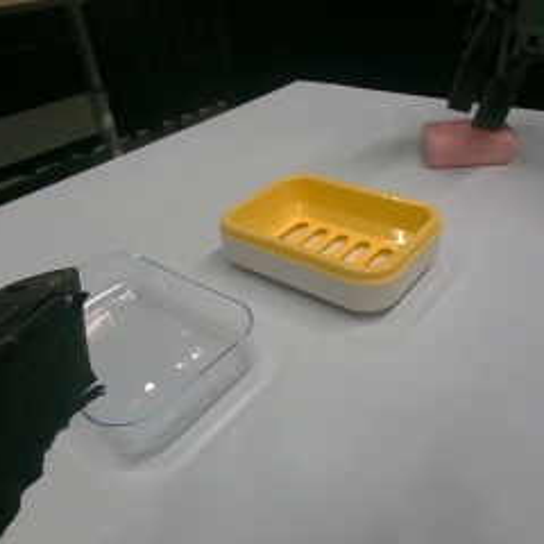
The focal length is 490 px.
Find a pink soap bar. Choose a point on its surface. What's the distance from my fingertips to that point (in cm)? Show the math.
Where the fingertips would meet: pixel (325, 300), depth ≈ 11.2 cm
Pink soap bar: pixel (459, 143), depth ≈ 43.3 cm
Forward = object depth − fingertip depth = 43.3 − 11.2 = 32.1 cm
Right of the fingertips ≈ 14.9 cm
Down from the fingertips ≈ -11.9 cm
Distance = √(forward² + right² + down²) = √(32.1² + 14.9² + (-11.9)²) = 37.3 cm
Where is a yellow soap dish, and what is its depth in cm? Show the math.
Location: (332, 236)
Opposite edges: (226, 214), (427, 266)
Size in pixels = √((427 − 226)² + (266 − 214)²) = 208 px
Actual size ≈ 13.6 cm
Distance from the camera = focal length × actual size ÷ size in pixels = 490 × 13.6 ÷ 208 = 32.0 cm
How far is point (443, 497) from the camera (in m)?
0.197
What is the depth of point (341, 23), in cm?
110.9
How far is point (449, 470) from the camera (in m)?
0.206
